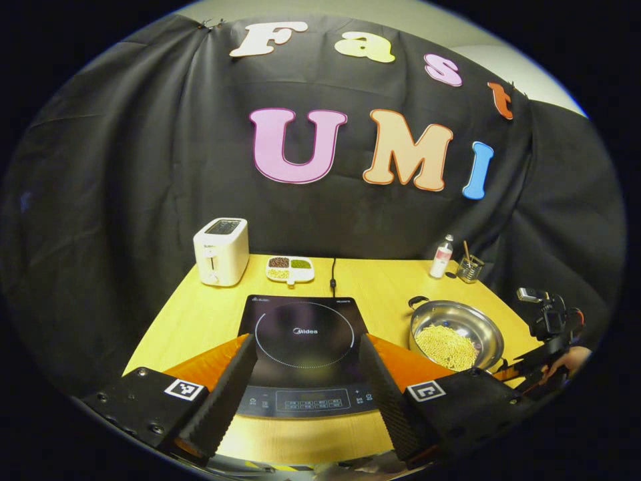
pixel <361, 399> z distance from camera: 235 mm
camera-to-pixel <233, 142> distance: 595 mm
line length pixel <374, 134> to pixel <302, 362>: 719 mm
lens-to-pixel <374, 134> distance: 600 mm
pixel <302, 362> z-depth: 301 mm
